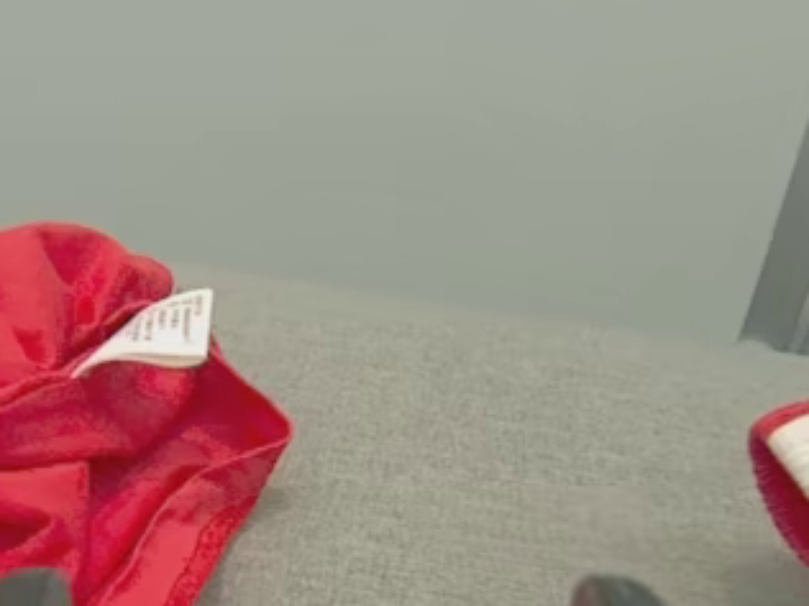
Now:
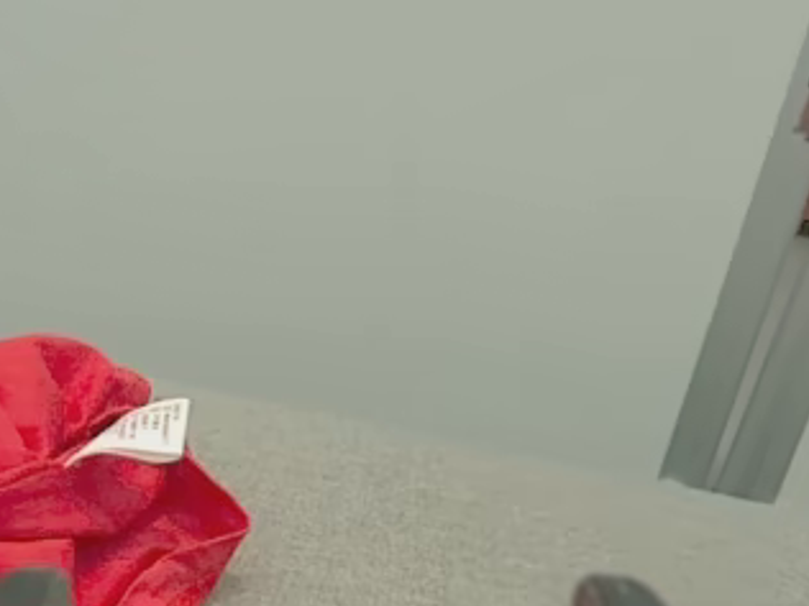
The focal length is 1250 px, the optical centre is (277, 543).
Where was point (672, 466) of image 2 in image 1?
[754, 325]
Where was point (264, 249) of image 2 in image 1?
[300, 112]
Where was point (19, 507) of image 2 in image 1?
[20, 429]
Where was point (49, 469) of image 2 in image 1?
[54, 382]
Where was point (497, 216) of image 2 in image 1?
[556, 57]
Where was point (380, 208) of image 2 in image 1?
[425, 57]
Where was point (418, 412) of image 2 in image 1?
[476, 283]
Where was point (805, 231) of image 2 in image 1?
out of view
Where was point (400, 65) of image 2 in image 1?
out of view
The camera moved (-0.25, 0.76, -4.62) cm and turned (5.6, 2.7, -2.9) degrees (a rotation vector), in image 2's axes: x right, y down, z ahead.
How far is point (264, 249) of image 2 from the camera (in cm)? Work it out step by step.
Match in image 1: (300, 112)
Lens distortion: small
With the camera's turn undone = (300, 112) rotated by (-5.6, -2.7, 2.9) degrees = (259, 245)
Parallax in x = 259 - 264 = -5 px, too small to triangulate
Depth ~ 78.2 cm
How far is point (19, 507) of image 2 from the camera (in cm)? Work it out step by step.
Match in image 1: (20, 429)
Lens distortion: small
With the camera's turn undone = (20, 429) rotated by (-5.6, -2.7, 2.9) degrees = (-38, 536)
Parallax in x = -38 - 19 = -57 px
Pixels from centre = -38 - 277 = -315 px
Depth = (focal length * move right - pixels from centre * move ahead) / parallax = (1250 * (-0.25) - (-315) * (-4.62)) / (-57) = (-312.5 - 1455.3) / (-57) = -1767.8 / (-57) = 31.0 cm
